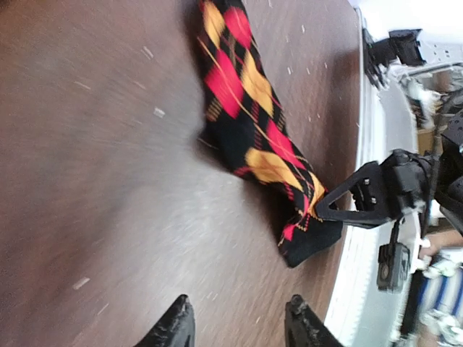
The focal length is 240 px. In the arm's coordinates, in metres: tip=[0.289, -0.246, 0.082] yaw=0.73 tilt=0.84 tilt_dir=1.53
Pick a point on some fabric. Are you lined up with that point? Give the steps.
Fabric: pixel (244, 115)
Going straight down, the gripper lands at: (169, 270)
Error right in the picture ≈ 0.056 m
Error up in the picture ≈ 0.120 m
Picture right, in the arm's axes = (cos(yaw), sin(yaw)) = (cos(0.73), sin(0.73)) = (0.745, 0.667)
Picture up, in the arm's axes = (-sin(yaw), cos(yaw)) = (-0.667, 0.745)
Move = error right · picture right + error up · picture up = 0.056 · (0.745, 0.667) + 0.120 · (-0.667, 0.745) = (-0.038, 0.127) m
Target = tip + move = (0.289, -0.246) + (-0.038, 0.127) = (0.251, -0.119) m
Length of the move = √((-0.038)² + 0.127²) = 0.133 m
Lined up (within 0.02 m)? 0.133 ≥ 0.02, so no
